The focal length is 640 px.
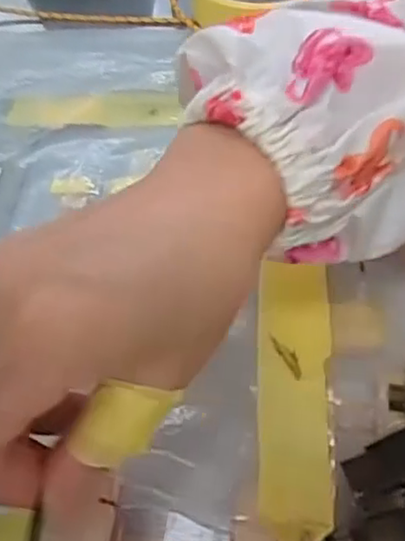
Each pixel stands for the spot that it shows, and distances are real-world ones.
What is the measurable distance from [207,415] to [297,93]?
12.5cm

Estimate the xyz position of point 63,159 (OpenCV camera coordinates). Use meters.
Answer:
(-0.071, -0.058, 0.325)

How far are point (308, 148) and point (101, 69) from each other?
207mm

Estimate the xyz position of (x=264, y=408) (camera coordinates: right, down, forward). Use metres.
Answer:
(0.022, 0.047, 0.236)

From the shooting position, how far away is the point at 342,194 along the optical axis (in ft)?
0.672

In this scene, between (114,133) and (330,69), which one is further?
(114,133)

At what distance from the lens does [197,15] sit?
37.8 cm

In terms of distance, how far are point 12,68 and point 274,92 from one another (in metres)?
0.220

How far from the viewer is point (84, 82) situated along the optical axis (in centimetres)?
35.3

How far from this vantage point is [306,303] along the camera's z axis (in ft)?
0.865

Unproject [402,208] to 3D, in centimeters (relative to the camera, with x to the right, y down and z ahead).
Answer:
(7.1, -2.3, 22.5)

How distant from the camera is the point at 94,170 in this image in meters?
0.318

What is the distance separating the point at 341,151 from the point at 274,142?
0.021 meters

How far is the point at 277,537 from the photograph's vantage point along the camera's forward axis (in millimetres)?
218

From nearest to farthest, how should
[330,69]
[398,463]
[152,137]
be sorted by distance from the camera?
[330,69]
[398,463]
[152,137]

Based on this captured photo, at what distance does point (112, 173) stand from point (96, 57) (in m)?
0.094

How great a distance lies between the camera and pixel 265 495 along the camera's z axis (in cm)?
22.5

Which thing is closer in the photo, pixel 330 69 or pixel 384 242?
pixel 330 69

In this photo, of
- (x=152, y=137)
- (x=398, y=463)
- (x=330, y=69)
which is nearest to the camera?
(x=330, y=69)

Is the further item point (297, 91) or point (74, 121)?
point (74, 121)

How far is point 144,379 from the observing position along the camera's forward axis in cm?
18.2

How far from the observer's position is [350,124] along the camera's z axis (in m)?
0.197

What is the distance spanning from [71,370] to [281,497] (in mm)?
96
